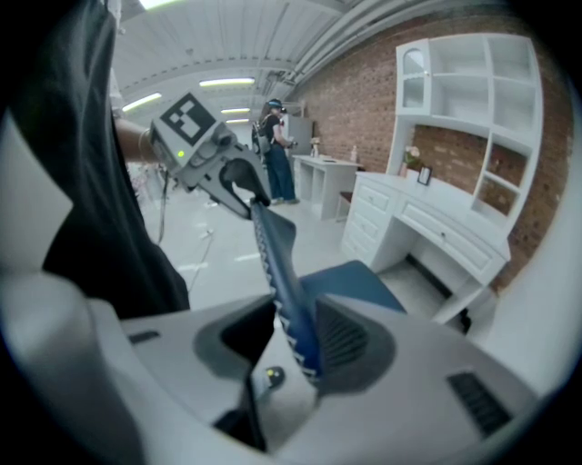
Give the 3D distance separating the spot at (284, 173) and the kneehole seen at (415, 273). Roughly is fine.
208 cm
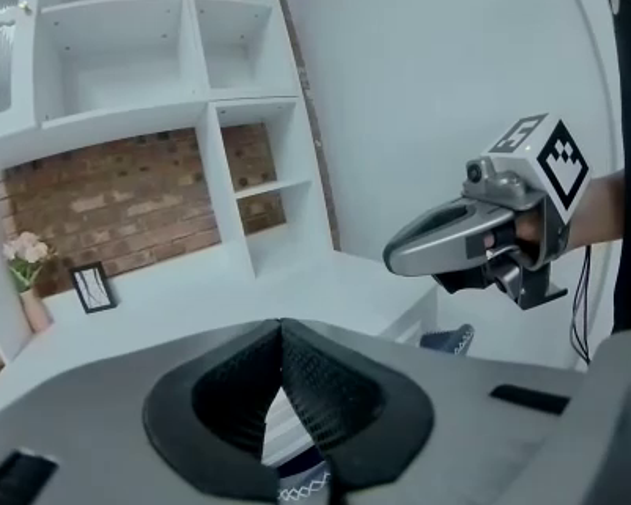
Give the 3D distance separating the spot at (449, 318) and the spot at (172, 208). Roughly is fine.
111 cm
